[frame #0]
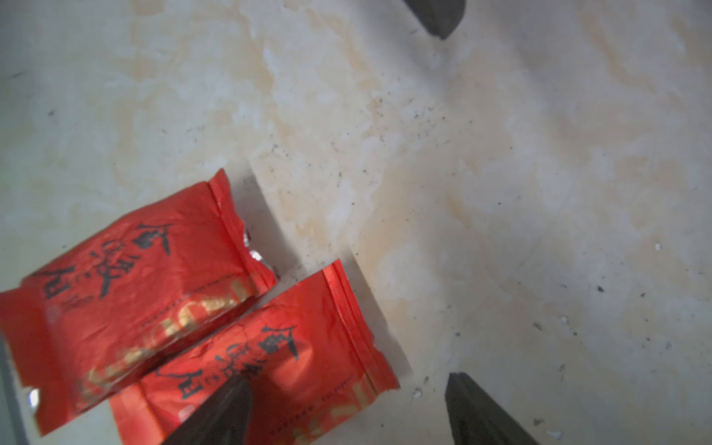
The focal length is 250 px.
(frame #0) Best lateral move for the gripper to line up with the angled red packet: left.
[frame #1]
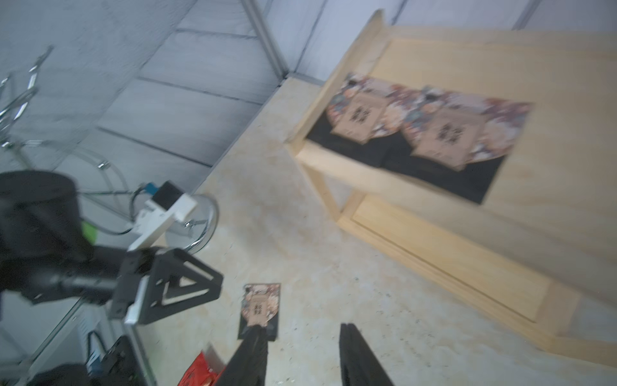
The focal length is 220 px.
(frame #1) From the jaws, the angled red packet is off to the left as seen in the photo.
